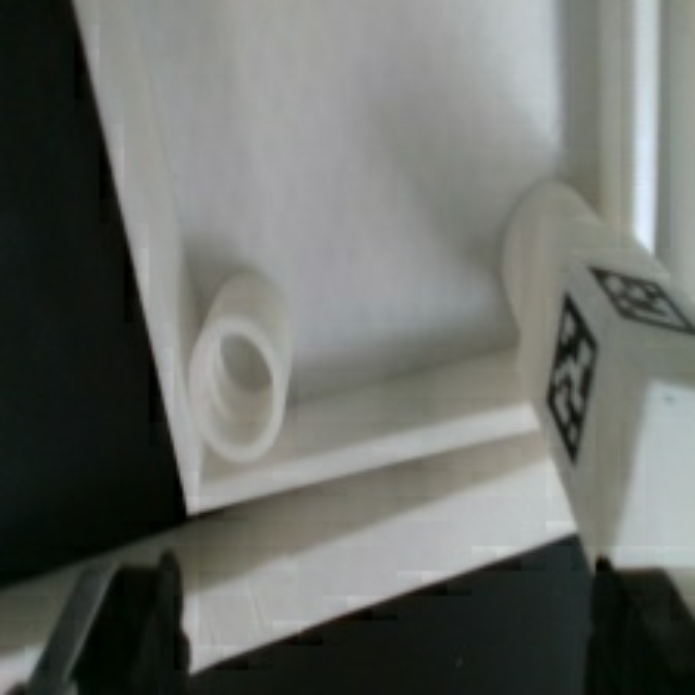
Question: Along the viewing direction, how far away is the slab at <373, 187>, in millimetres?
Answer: approximately 179 millimetres

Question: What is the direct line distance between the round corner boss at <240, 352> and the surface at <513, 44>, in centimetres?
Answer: approximately 11.6 centimetres

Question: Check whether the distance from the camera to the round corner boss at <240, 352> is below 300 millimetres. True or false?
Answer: true

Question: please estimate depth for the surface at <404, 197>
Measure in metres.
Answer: approximately 0.179 metres

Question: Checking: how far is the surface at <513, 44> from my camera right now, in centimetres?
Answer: approximately 16.7 centimetres

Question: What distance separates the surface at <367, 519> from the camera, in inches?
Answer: approximately 7.2 inches

